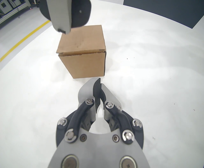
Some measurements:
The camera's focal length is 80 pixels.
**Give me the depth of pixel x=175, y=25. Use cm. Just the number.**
29.3

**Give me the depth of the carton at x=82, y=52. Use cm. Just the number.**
12.7

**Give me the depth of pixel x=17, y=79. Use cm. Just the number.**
20.4

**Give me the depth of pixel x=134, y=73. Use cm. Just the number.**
20.0

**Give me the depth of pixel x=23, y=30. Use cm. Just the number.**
141.9

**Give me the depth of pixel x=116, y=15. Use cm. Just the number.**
32.3

